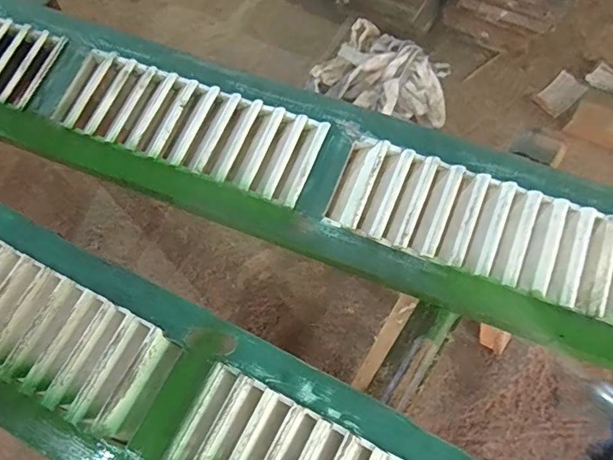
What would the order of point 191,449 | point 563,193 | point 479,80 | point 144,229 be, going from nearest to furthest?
point 191,449 → point 563,193 → point 144,229 → point 479,80

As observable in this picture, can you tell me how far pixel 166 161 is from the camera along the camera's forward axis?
802 millimetres

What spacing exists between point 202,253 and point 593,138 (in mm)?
1366

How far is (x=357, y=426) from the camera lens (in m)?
0.61

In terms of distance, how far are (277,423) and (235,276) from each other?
0.89 metres

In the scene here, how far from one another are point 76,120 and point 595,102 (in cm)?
163.7

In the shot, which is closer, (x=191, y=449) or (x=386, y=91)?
(x=191, y=449)

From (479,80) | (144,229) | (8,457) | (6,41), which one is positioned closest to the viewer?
(6,41)

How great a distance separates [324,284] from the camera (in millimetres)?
1518

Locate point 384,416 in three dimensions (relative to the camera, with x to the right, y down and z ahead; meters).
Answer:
(0.106, 0.261, 0.630)

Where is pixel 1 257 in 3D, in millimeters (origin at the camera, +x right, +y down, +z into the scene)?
(-493, 45, 697)

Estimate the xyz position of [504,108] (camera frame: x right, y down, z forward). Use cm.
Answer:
(68.5, -41.3, 178.5)

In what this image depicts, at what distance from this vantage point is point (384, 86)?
1.60 meters

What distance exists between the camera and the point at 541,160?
2.769ft

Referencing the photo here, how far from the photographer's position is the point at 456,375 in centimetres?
136.8

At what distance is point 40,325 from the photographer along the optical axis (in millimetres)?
655

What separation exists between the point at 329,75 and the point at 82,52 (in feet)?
3.24

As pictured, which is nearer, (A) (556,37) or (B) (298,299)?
(B) (298,299)

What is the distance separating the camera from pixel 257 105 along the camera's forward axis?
840 mm

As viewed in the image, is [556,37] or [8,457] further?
[556,37]

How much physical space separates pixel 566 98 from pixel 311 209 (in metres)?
1.42

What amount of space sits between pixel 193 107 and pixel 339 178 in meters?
0.29

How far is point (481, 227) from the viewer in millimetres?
770
